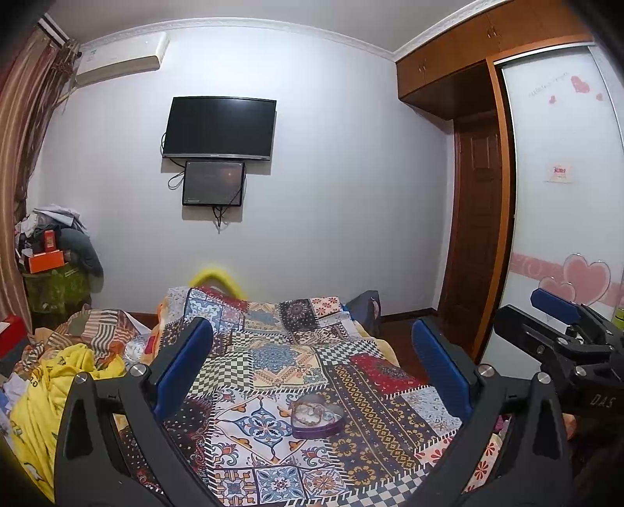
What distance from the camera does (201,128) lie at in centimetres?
127.4

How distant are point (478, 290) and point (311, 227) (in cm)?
150.3

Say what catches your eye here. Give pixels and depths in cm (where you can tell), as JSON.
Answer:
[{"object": "wooden door", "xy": [480, 234], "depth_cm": 169.1}, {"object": "wardrobe", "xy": [566, 195]}, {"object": "orange box", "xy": [45, 261]}, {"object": "purple heart-shaped tin", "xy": [317, 420], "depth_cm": 35.5}, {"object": "TV", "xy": [220, 129], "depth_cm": 131.6}, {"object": "patterned bedspread", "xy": [273, 359], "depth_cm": 54.9}]

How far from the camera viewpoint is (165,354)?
0.255 feet

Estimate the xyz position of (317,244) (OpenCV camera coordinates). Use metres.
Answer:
(0.029, -0.050, 1.735)

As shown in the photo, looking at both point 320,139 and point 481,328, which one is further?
point 320,139

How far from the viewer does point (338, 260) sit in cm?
181.1

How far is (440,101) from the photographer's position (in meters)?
1.565

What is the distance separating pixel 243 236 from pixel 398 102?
1744 millimetres

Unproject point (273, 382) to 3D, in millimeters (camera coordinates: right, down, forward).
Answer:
(-89, 291, 473)

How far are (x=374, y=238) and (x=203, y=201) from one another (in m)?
1.293

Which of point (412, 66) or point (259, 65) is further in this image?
point (412, 66)

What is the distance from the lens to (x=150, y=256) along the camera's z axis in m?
1.370

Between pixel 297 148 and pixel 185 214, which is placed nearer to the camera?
pixel 185 214

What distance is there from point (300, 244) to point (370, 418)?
4.570 ft

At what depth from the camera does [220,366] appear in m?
0.494

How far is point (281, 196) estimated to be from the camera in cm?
159.5

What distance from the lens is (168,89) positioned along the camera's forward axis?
1.182m
